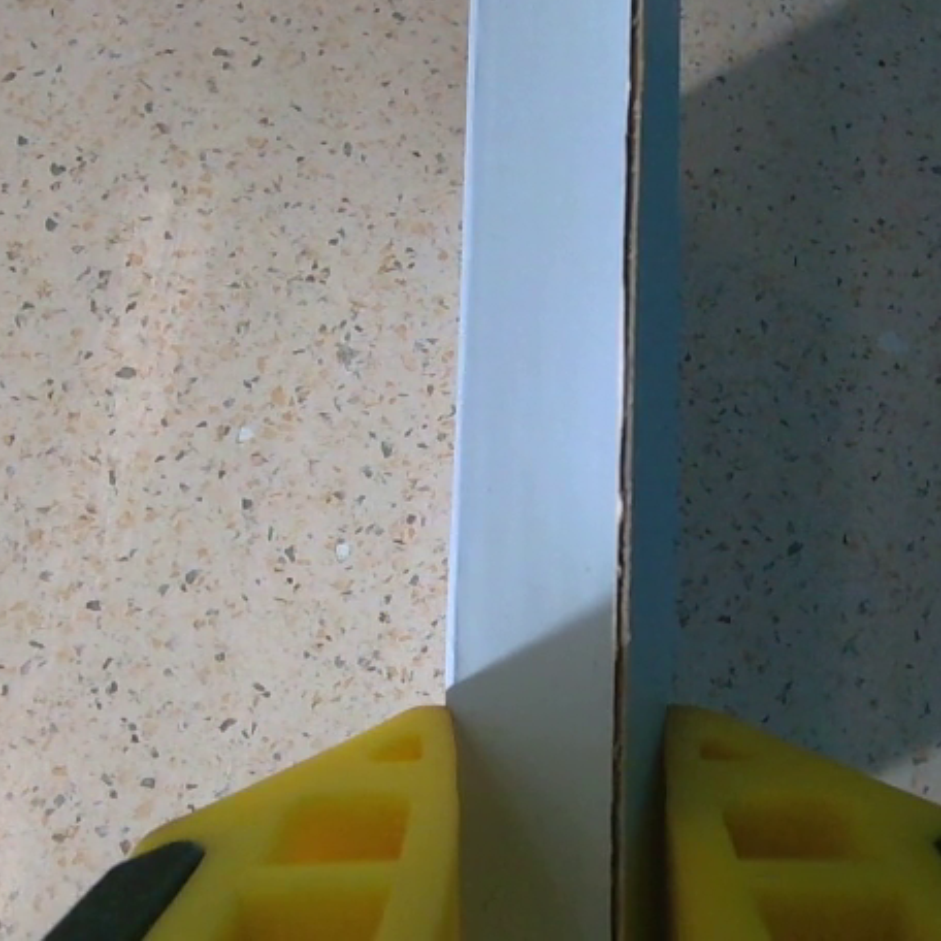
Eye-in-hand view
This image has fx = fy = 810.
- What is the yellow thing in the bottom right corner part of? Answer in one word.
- Gripper
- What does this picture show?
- Two yellow gripper fingers are on either side of a long white cardboard object, above a speckled beige surface partly in shadow.
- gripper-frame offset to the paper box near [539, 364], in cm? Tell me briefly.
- Go 0.3 cm left, 4.1 cm up and 1.7 cm forward.
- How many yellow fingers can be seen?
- Two
